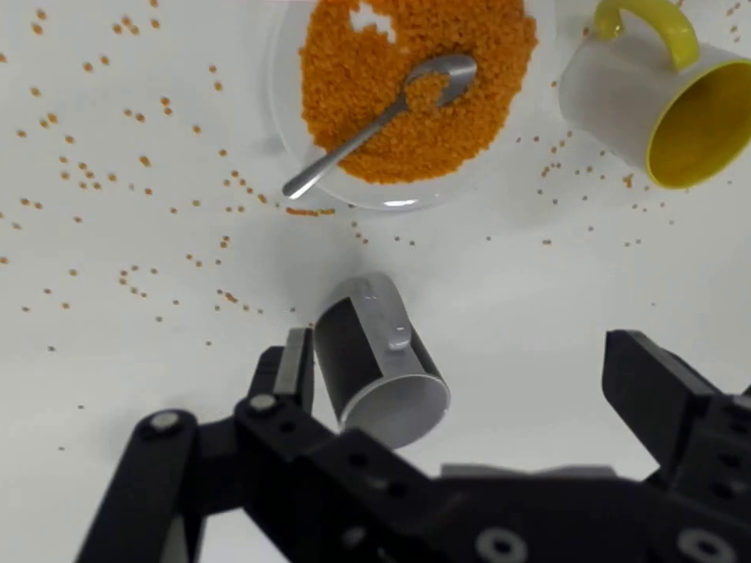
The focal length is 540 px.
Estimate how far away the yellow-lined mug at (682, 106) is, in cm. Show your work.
Physical size ≈ 12.2 cm
Endpoints: (585, 40), (744, 149)
Apparent size = √((744 - 585)² + (149 - 40)²) = 193 px
Distance = focal length · physical size / apparent size = 540 · 12.2 / 193 = 34.1 cm
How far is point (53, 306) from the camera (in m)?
0.372
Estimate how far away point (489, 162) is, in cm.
38.6
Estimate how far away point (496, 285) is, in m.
0.487
